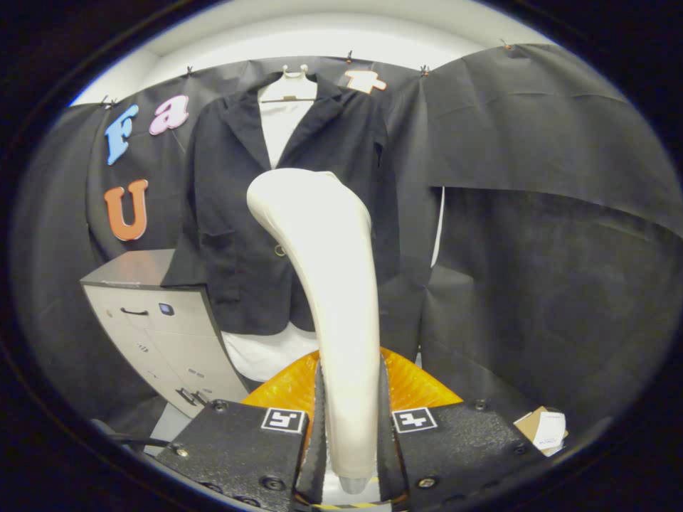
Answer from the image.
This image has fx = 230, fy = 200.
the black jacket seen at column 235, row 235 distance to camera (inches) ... 15
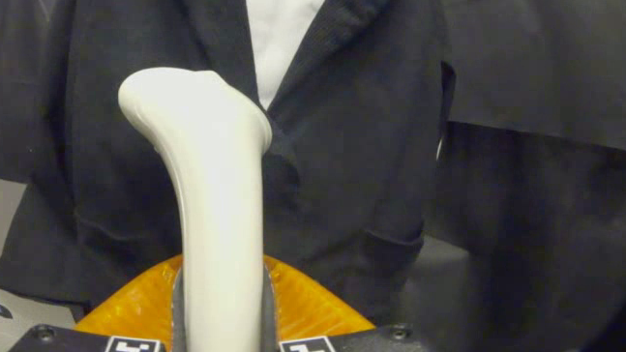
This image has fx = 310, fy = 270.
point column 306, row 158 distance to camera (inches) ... 10
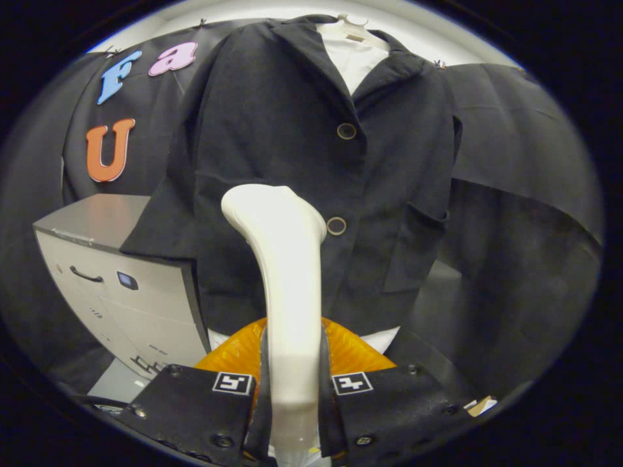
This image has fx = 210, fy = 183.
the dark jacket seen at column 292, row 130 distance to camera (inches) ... 8
